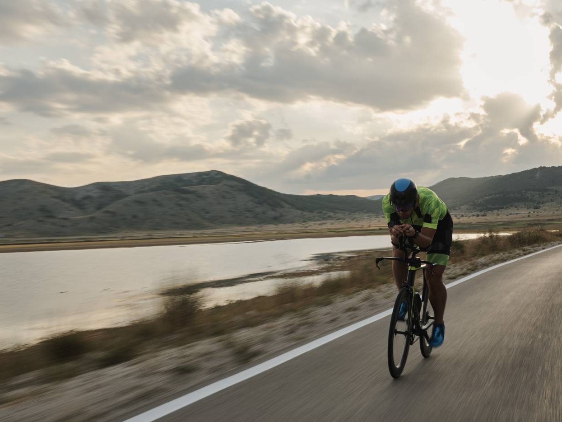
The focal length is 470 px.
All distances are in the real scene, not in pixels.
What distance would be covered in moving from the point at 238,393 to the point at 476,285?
29.1 ft

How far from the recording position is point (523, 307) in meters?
8.48

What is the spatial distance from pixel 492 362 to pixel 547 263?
44.9 ft

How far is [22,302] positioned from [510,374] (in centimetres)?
1793

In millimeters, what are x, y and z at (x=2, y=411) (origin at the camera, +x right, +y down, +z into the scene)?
(-2495, 1801, 4195)

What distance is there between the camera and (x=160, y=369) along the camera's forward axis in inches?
212

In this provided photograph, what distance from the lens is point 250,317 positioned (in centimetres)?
980

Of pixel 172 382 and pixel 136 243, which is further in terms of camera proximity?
pixel 136 243

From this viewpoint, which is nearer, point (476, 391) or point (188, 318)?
point (476, 391)

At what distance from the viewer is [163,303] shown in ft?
37.5

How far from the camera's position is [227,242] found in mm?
66899

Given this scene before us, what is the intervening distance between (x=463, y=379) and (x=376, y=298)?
19.6 ft

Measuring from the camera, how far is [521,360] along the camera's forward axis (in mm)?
5158

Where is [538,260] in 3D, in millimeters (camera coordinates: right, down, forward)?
(9913, 1891, 18312)

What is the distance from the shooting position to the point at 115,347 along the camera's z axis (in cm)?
731

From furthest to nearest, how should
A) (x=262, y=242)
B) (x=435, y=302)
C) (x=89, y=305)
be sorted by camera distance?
(x=262, y=242)
(x=89, y=305)
(x=435, y=302)

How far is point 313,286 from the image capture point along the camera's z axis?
15.6 metres

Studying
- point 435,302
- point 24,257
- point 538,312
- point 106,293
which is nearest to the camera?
point 435,302

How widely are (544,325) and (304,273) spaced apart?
18627 millimetres

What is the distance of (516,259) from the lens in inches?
741

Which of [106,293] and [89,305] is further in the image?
[106,293]

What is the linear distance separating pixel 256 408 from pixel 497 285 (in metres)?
9.12

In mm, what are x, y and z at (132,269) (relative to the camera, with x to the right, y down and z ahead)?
(-9714, 3810, 30788)
